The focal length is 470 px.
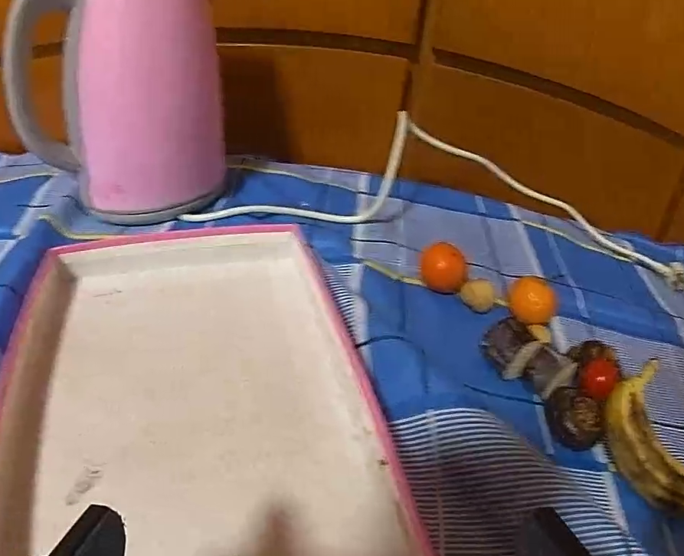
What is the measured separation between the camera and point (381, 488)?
0.195 m

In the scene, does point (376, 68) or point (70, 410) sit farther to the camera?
point (376, 68)

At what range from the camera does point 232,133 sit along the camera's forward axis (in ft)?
1.799

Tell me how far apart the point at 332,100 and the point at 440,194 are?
0.535 ft

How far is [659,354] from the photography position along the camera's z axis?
1.156 ft

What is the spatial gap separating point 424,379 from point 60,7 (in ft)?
1.268

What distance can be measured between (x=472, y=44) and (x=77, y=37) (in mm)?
393

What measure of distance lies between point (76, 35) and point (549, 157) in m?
0.516

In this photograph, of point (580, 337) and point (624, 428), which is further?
point (580, 337)

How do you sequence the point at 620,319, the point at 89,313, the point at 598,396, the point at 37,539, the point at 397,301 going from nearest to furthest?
the point at 37,539 < the point at 598,396 < the point at 89,313 < the point at 397,301 < the point at 620,319

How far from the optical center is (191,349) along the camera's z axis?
0.268 metres

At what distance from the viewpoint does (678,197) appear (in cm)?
52.8

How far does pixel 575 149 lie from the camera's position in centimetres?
52.1

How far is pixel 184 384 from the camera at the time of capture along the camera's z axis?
0.802ft

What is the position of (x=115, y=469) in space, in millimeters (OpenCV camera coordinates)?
(-109, 88, 193)

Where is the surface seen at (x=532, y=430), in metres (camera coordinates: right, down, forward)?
(0.118, 0.088, 0.260)

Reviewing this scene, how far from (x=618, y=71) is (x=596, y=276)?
261mm

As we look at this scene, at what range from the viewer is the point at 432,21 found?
46.4 cm

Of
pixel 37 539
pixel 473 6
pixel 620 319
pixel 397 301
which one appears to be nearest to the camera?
pixel 37 539

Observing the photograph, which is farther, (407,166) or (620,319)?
(407,166)

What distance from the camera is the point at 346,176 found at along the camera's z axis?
52.9 cm

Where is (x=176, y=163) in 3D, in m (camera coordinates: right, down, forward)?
(-0.138, -0.102, 0.379)

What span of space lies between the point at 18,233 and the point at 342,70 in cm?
37.9
